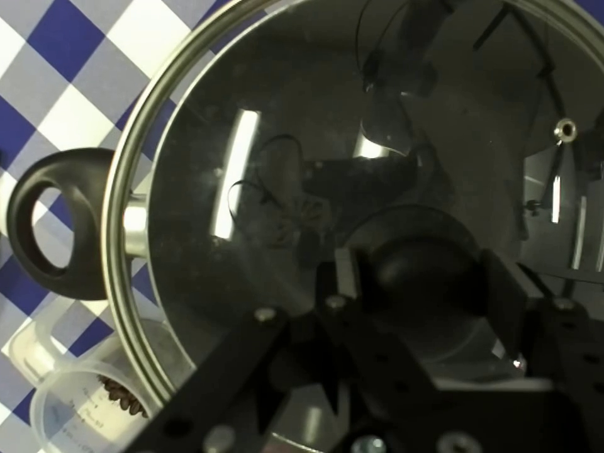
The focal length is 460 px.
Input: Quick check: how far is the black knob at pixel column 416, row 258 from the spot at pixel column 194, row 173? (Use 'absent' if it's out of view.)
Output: approximately 10.7 cm
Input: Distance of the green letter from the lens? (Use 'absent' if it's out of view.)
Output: absent
